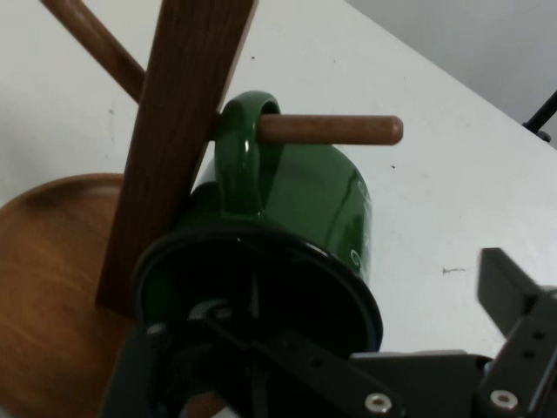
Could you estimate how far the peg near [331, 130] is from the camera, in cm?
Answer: 16.1
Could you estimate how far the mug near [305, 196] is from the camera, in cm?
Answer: 18.2
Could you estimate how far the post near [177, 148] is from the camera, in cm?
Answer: 17.0
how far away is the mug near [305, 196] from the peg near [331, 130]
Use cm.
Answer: 3.0
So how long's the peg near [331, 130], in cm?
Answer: 4.5
